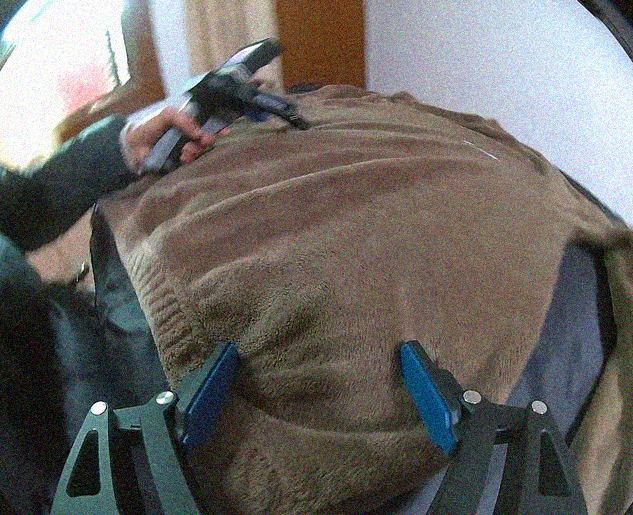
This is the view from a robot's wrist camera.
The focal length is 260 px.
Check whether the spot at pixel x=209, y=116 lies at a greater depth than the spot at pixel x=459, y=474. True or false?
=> true
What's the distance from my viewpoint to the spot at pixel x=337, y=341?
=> 0.120 meters
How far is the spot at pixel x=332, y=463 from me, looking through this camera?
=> 0.081 meters
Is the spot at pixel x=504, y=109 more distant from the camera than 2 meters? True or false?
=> false
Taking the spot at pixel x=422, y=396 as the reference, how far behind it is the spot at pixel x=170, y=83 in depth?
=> 0.834 meters
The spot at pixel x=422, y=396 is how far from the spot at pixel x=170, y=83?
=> 1.502 meters
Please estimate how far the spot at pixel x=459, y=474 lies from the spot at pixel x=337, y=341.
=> 0.087 meters
